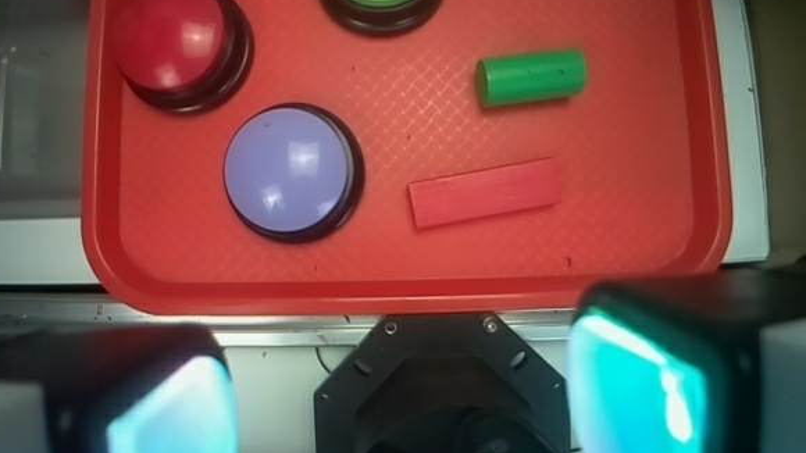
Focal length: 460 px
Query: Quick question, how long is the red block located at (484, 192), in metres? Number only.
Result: 0.093
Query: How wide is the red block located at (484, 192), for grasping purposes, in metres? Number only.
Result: 0.029
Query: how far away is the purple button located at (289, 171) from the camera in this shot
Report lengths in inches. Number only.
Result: 9.9
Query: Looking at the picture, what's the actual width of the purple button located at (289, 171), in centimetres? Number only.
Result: 8.0
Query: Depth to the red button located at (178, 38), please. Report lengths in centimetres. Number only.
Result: 25.9
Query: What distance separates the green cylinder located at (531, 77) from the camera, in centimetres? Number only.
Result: 26.5
